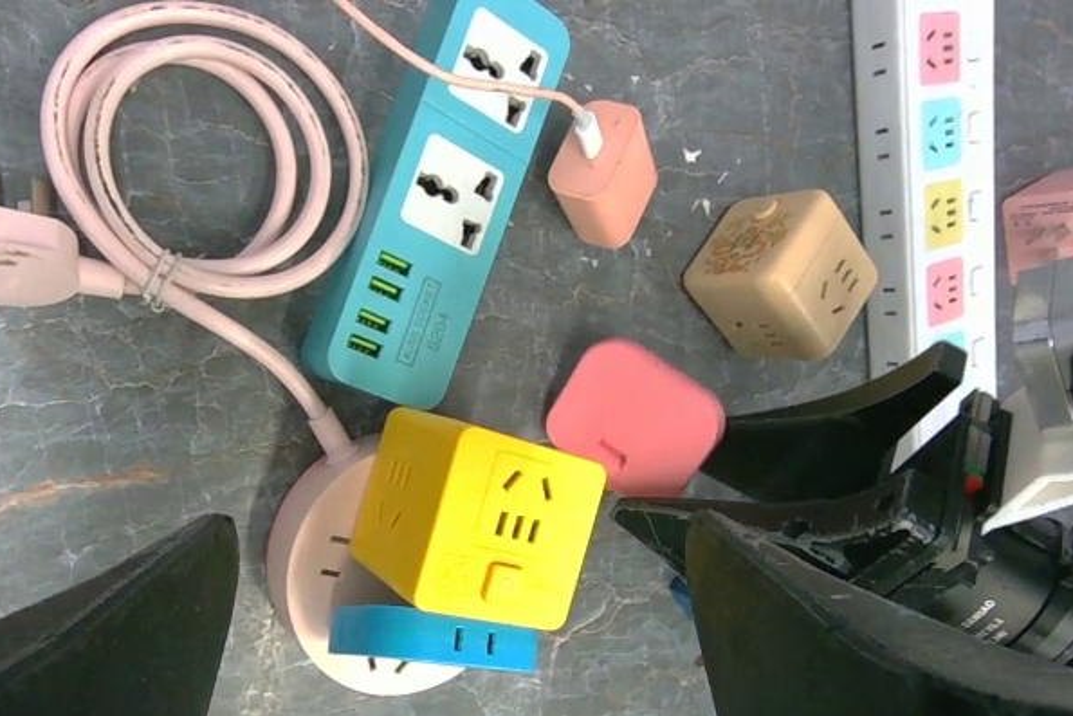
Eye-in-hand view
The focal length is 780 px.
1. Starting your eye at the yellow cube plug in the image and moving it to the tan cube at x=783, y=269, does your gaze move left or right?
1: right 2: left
1
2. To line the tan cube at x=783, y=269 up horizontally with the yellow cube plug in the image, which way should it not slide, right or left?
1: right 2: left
1
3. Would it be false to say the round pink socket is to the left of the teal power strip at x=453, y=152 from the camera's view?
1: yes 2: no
1
